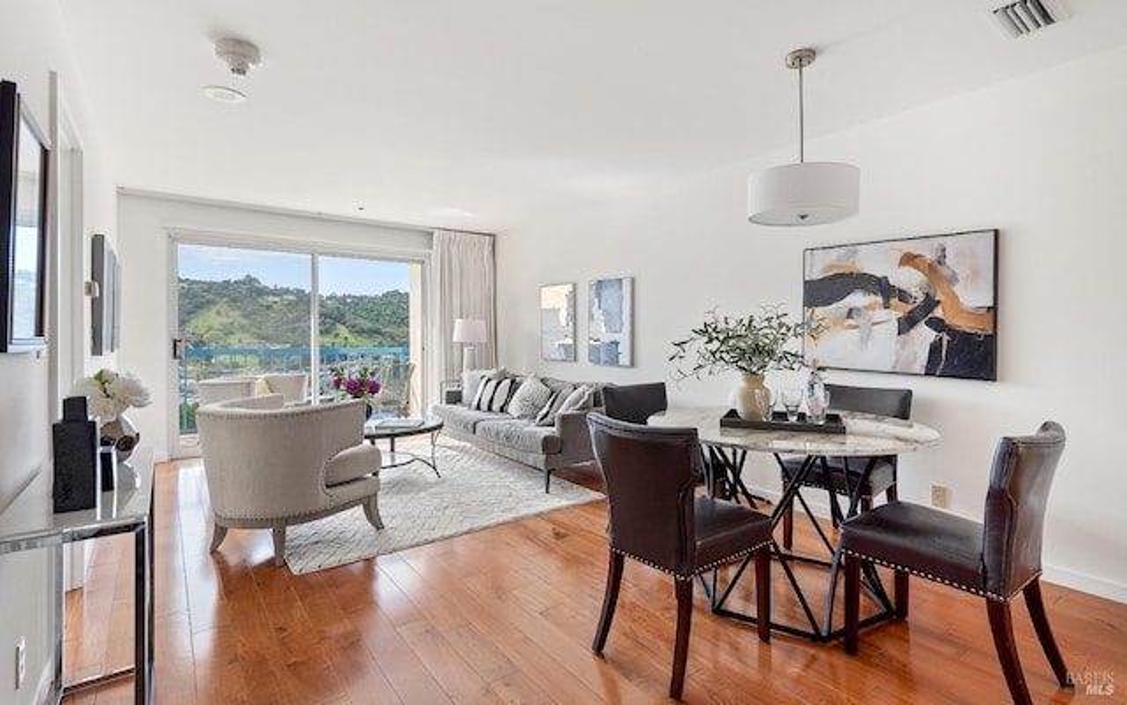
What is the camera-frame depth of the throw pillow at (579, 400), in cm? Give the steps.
Edge pixels: (560, 409), (593, 402)
Actual size across the line of sight ~ 28.6 cm
Apparent size = sqrt((593 - 560)**2 + (409 - 402)**2) = 34 px
Focal length ~ 560 px
Depth = focal length * actual size / apparent size = 560 * 28.6 / 34 = 471.1 cm
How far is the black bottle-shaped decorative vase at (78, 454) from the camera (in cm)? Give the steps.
Edge pixels: (75, 396), (76, 511)
Actual size across the line of sight ~ 29.9 cm
Apparent size = sqrt((76 - 75)**2 + (511 - 396)**2) = 115 px
Depth = focal length * actual size / apparent size = 560 * 29.9 / 115 = 145.6 cm
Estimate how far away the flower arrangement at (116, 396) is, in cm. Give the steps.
Edge pixels: (88, 411), (146, 387)
Actual size across the line of sight ~ 21.3 cm
Apparent size = sqrt((146 - 88)**2 + (411 - 387)**2) = 63 px
Depth = focal length * actual size / apparent size = 560 * 21.3 / 63 = 189.3 cm
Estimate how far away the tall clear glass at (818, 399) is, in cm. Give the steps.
Edge pixels: (816, 367), (816, 424)
Actual size across the line of sight ~ 25.0 cm
Apparent size = 424 - 367 = 57 px
Depth = focal length * actual size / apparent size = 560 * 25.0 / 57 = 245.6 cm
